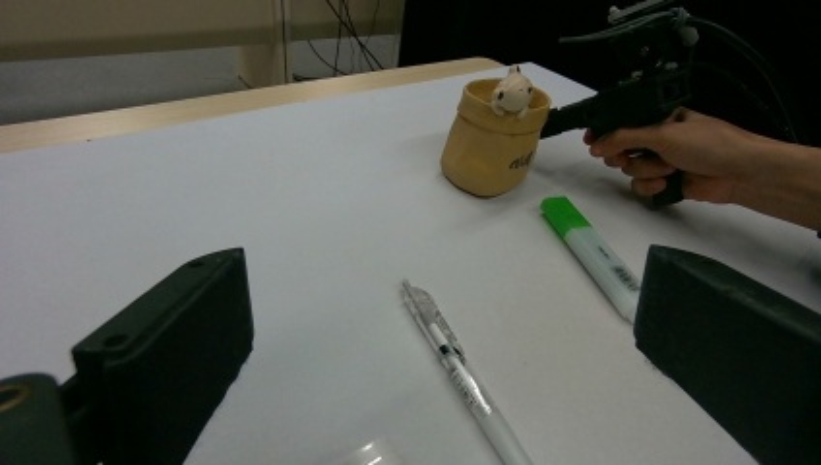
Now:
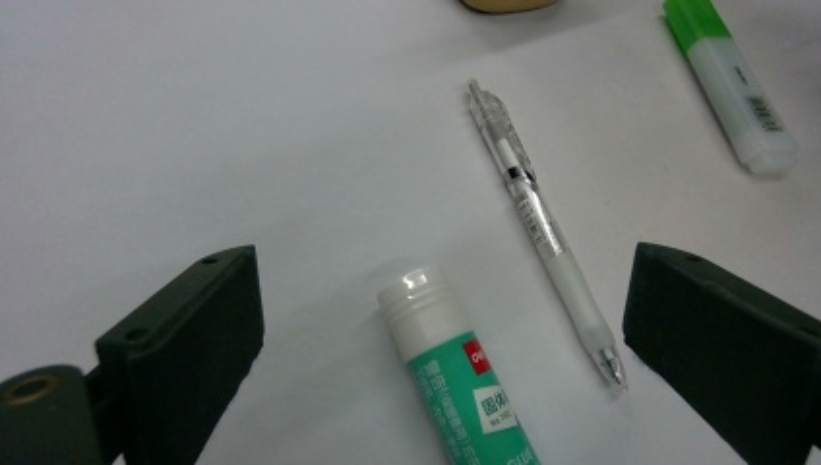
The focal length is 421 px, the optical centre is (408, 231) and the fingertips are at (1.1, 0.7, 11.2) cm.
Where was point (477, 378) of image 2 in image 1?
out of view
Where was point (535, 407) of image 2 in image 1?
out of view
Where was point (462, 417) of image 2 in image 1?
out of view
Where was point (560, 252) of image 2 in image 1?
[490, 412]
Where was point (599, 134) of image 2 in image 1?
[509, 308]
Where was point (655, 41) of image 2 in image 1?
[542, 231]
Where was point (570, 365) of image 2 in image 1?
out of view
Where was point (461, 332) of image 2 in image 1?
out of view
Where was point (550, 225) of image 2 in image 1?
[479, 389]
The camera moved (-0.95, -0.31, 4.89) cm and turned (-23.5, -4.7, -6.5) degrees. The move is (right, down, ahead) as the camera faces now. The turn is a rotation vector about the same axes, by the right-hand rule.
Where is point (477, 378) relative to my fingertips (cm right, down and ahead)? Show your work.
Same point in image 1: out of view, so can't triangulate
Depth ≈ 12.5 cm
Right of the camera = (x - centre x) · depth / focal length = (477 - 408) · 12.5 / 421 = 2.0 cm
Down from the camera = (y - centre y) · depth / focal length = (378 - 231) · 12.5 / 421 = 4.4 cm
From the fingertips = (right, down, depth) - fingertips = (2.0, 4.4, 12.5) - (1.1, 0.7, 11.2) = (0.9, 3.7, 1.3) cm
Between the fingers? no
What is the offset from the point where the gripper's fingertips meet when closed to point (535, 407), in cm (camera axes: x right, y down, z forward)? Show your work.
Same point in image 1: out of view, so can't triangulate
Depth ≈ 14.8 cm
Right of the camera = (x - centre x) · depth / focal length = (535 - 408) · 14.8 / 421 = 4.5 cm
Down from the camera = (y - centre y) · depth / focal length = (407 - 231) · 14.8 / 421 = 6.2 cm
From the fingertips = (right, down, depth) - fingertips = (4.5, 6.2, 14.8) - (1.1, 0.7, 11.2) = (3.4, 5.5, 3.6) cm
Between the fingers? no
